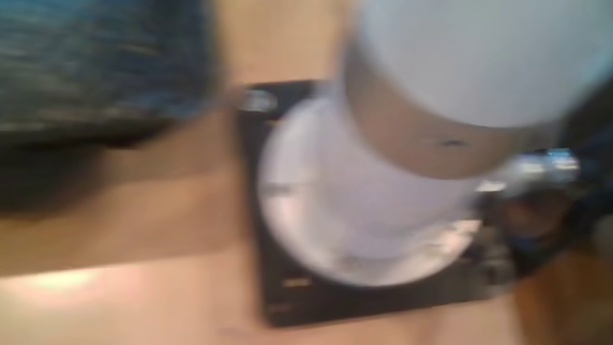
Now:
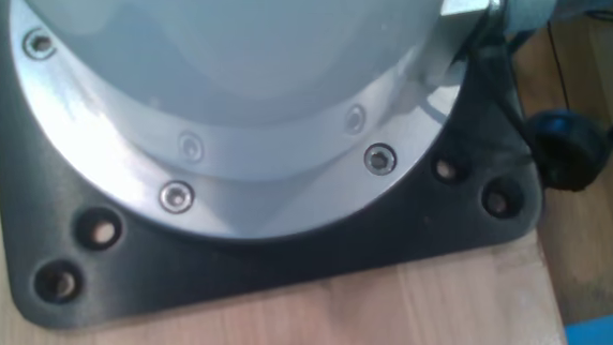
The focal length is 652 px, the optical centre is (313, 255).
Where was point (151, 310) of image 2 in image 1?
[321, 320]
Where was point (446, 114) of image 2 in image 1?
[465, 233]
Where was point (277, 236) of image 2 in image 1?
[386, 286]
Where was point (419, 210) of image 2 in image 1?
[451, 279]
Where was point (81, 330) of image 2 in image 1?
[285, 329]
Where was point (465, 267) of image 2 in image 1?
[473, 309]
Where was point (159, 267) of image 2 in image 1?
[324, 299]
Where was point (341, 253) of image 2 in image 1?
[413, 298]
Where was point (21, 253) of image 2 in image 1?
[259, 288]
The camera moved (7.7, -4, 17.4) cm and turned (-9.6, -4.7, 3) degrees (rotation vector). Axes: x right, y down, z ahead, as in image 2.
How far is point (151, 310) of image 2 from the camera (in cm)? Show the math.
In image 1: (321, 320)
Lens distortion: small
Corrected for the turn = (321, 320) rotated by (9.6, 4.7, -3) degrees = (375, 209)
Disparity in x = 375 - 151 = 224 px
Pixels from centre = 375 - 313 = 62 px
Depth = (focal length * move right - pixels from centre * move ahead) / disparity = (652 * 7.7 - 62 * 17.4) / 224 = (5020.4 - 1078.8) / 224 = 3941.6 / 224 = 17.6 cm
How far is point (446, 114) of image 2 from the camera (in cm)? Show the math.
In image 1: (465, 233)
Lens distortion: small
Corrected for the turn = (465, 233) rotated by (9.6, 4.7, -3) degrees = (522, 110)
Disparity in x = 522 - 446 = 76 px
Pixels from centre = 522 - 313 = 209 px
Depth = (focal length * move right - pixels from centre * move ahead) / disparity = (652 * 7.7 - 209 * 17.4) / 76 = (5020.4 - 3636.6) / 76 = 1383.8 / 76 = 18.2 cm
